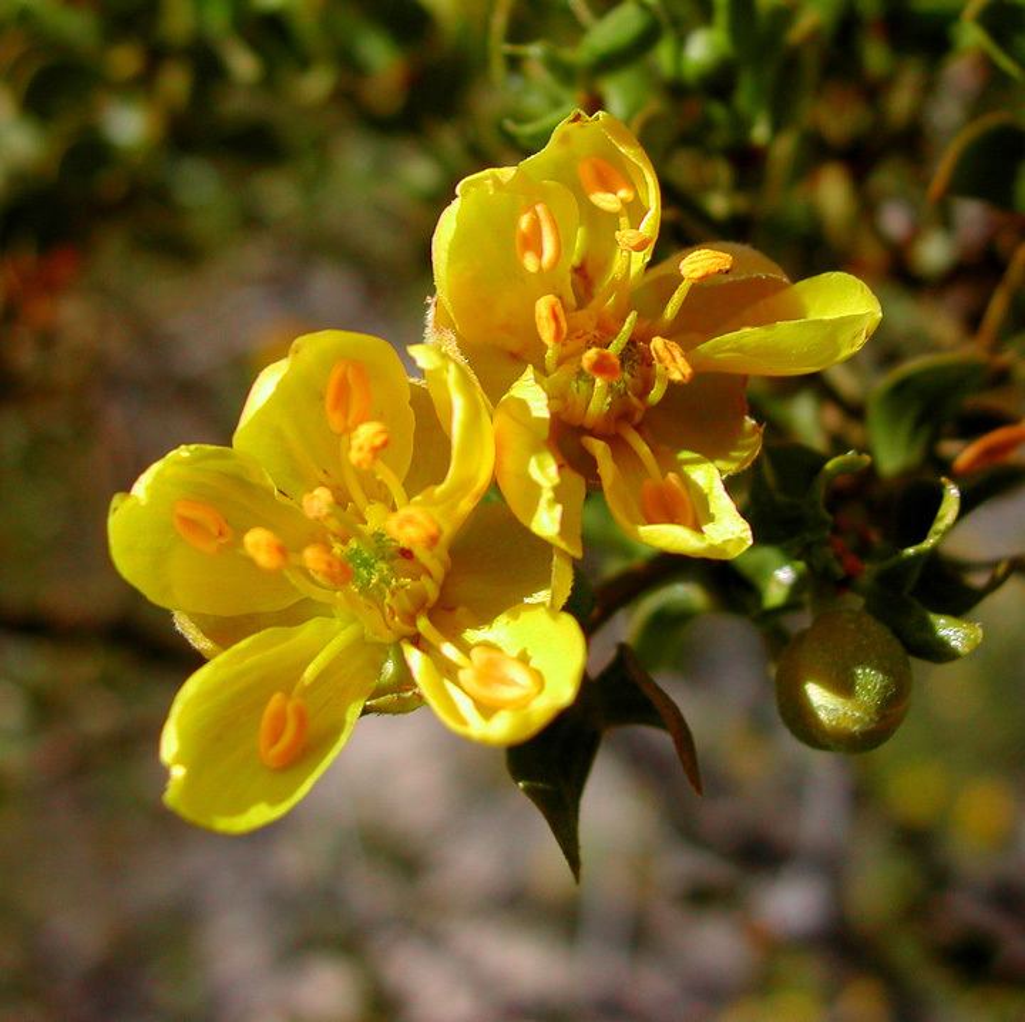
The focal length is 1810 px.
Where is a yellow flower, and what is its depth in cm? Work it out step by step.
Location: (340, 578)
Opposite edges: (195, 822), (464, 369)
Size in the image = √((464 − 195)² + (822 − 369)²) = 527 px
Real size ≈ 2.0 cm
Depth = focal length × real size / size in the image = 1810 × 2.0 / 527 = 6.9 cm
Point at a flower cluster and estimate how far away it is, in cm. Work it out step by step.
Location: (417, 461)
Opposite edges: (161, 746), (736, 245)
Size in the image = √((736 − 161)² + (746 − 245)²) = 763 px
Real size ≈ 2.9 cm
Depth = focal length × real size / size in the image = 1810 × 2.9 / 763 = 6.9 cm
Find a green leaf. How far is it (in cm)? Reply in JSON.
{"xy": [558, 773], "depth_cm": 6.6}
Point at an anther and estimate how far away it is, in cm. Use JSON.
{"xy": [498, 679], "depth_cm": 6.5}
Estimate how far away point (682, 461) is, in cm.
7.0
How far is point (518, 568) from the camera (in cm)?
7.0
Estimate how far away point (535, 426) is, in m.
0.063
